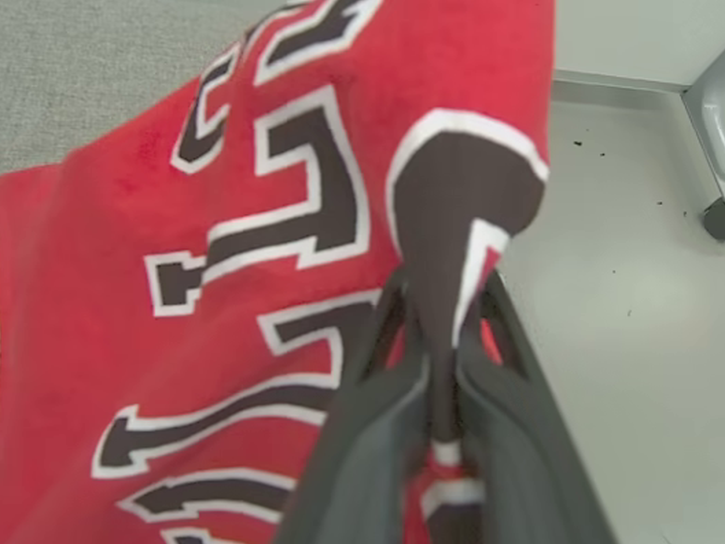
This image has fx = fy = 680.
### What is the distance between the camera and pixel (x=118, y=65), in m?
approx. 0.328 metres

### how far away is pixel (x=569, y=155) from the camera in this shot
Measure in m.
approx. 0.938 metres

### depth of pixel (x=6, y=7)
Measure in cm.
approx. 33.1 centimetres

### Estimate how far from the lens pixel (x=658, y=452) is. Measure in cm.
approx. 76.3 centimetres

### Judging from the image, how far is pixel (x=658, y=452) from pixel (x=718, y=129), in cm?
approx. 45.9 centimetres

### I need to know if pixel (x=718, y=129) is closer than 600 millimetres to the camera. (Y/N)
N

